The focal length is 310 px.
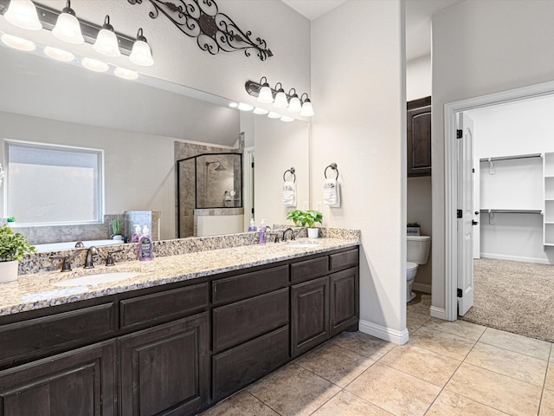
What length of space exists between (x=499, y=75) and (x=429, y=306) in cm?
238

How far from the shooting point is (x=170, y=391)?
4.84 feet

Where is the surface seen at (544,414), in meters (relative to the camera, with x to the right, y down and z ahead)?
(1.45, 1.11, 1.66)

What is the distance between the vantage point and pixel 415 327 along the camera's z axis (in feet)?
9.39

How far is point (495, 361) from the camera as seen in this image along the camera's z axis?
87.2 inches

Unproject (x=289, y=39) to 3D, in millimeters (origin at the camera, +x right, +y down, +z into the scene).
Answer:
(118, -1582, 2889)

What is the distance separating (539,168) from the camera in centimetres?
538

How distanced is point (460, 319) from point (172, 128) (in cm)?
313

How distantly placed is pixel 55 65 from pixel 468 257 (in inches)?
148

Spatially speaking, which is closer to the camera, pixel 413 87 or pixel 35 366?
pixel 35 366

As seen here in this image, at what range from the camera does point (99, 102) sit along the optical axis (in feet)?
5.97

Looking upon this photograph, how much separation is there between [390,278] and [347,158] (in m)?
1.12

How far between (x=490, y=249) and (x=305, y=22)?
5.48 m

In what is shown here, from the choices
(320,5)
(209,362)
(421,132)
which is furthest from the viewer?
(421,132)

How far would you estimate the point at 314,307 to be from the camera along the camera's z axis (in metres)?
2.27

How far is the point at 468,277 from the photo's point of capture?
3.21 metres

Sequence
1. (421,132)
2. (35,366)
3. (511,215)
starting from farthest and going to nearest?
(511,215), (421,132), (35,366)

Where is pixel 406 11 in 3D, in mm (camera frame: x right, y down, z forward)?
(1292, -1957, 3068)

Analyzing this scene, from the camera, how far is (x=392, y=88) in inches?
99.8

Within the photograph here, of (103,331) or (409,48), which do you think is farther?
(409,48)

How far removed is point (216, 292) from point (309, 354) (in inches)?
44.4

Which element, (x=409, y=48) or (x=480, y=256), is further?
(x=480, y=256)

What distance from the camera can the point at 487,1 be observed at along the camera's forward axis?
2.74m
